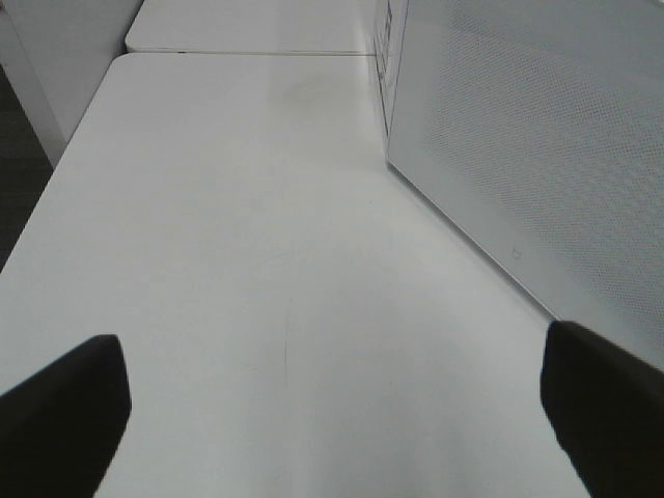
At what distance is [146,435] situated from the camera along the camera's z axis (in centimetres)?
35.9

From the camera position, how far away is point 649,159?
11.48 inches

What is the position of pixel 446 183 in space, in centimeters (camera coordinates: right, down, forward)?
(10.8, -4.0, 47.3)

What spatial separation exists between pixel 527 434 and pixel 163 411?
0.850 feet

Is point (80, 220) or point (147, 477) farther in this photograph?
point (80, 220)

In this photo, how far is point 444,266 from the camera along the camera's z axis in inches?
18.29

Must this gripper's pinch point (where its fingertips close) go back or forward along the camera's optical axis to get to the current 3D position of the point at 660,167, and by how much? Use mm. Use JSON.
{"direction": "forward", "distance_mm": 167}

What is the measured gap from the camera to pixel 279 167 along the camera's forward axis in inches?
21.71

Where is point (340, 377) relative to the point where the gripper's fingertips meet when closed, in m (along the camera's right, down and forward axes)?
(0.008, 0.083, 0.269)

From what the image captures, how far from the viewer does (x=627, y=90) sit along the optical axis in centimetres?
28.8

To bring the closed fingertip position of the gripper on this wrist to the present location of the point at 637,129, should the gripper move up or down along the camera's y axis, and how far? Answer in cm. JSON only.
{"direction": "up", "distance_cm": 8.6}

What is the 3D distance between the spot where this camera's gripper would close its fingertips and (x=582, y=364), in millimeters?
54

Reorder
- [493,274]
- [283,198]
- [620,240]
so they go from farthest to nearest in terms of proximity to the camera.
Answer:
[283,198], [493,274], [620,240]

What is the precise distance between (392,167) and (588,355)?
461 millimetres

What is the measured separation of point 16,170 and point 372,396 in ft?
5.794

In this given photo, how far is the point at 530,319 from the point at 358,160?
24.2 cm

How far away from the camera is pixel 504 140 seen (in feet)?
1.267

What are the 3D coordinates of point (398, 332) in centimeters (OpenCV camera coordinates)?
(5.6, 8.6, 41.7)

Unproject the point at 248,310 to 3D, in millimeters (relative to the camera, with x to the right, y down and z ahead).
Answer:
(-68, 71, 429)

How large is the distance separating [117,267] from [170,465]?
7.29 inches

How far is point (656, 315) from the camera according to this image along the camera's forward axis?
32.7 centimetres

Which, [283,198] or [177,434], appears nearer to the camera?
[177,434]

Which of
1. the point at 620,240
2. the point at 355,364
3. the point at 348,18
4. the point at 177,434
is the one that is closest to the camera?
the point at 620,240

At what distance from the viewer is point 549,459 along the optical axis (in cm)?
35.3

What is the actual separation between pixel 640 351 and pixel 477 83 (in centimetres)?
21.9

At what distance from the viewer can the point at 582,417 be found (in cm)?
10.4

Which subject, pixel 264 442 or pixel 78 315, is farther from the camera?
pixel 78 315
